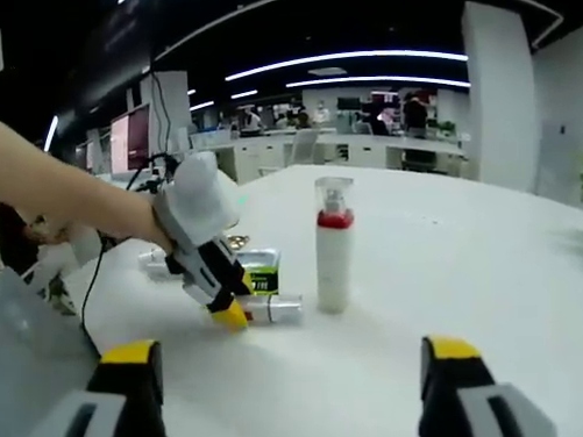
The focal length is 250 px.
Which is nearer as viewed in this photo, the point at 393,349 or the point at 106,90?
the point at 393,349

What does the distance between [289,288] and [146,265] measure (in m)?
0.286

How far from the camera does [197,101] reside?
5.154m

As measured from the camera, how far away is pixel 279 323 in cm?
28.4

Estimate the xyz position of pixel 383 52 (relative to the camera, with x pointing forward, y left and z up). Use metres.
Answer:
(3.550, -1.699, 3.129)

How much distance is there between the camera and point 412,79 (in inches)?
179.80

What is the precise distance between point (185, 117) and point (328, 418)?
5411 millimetres

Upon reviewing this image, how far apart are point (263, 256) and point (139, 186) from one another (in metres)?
0.459

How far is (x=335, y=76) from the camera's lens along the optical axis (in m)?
5.185

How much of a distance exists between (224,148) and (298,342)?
3.442 m

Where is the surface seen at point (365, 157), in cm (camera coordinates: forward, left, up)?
(226.7, -72.6, 60.5)

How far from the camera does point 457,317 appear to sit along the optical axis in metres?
0.243

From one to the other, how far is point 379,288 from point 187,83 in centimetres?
597.8

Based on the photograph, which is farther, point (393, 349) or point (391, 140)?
point (391, 140)

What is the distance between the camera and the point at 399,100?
4.088m

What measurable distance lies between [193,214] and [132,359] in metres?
0.146

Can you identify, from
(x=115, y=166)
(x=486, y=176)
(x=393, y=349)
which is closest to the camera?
(x=393, y=349)

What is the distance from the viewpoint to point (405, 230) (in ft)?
1.580

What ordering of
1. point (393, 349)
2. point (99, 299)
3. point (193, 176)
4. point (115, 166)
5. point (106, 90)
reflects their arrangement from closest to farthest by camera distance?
point (193, 176) < point (393, 349) < point (99, 299) < point (106, 90) < point (115, 166)

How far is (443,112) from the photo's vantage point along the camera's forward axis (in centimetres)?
472.1

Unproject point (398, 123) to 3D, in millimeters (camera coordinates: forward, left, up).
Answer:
(3809, -1887, 1707)

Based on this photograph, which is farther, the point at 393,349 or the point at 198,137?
the point at 198,137

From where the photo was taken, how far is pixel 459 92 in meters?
4.292
